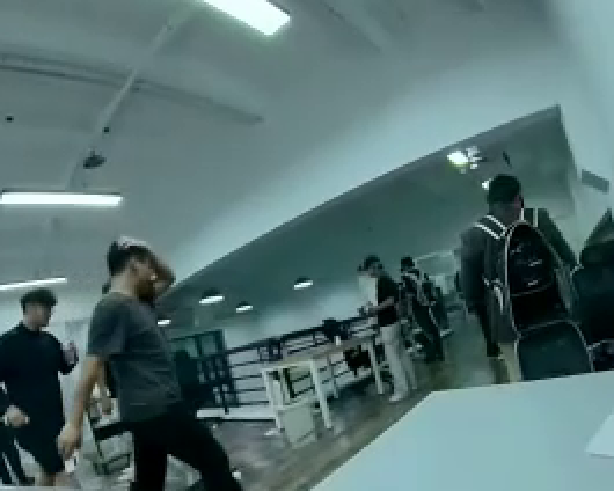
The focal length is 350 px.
The depth of the spot at <225, 244> is 3.98 m.
Of the spot at <281, 100> and the spot at <309, 336>, the one with the larger depth is the spot at <309, 336>.
From the viewpoint of this photo, the spot at <293, 436> is 2.70 m away.
The depth of the spot at <355, 223> minus the depth of the spot at <385, 170> comes out to 1.83 m.
From the lens, the spot at <186, 248> is about 4.44 m away.
